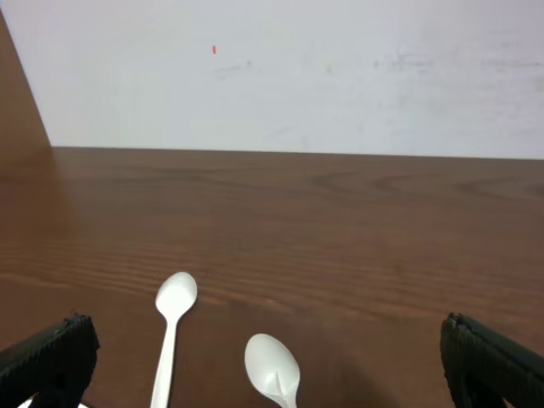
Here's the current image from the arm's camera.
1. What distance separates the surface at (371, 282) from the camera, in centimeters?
35.2 cm from the camera.
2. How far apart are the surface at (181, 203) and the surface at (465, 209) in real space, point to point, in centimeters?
They're about 36.1 cm apart.
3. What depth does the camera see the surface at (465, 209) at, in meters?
The camera is 0.458 m from the surface at (465, 209).
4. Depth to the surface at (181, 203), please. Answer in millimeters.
The camera is 492 mm from the surface at (181, 203).
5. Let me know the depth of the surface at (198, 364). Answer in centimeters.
I'd say 28.2 cm.
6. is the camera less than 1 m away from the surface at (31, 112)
Yes.
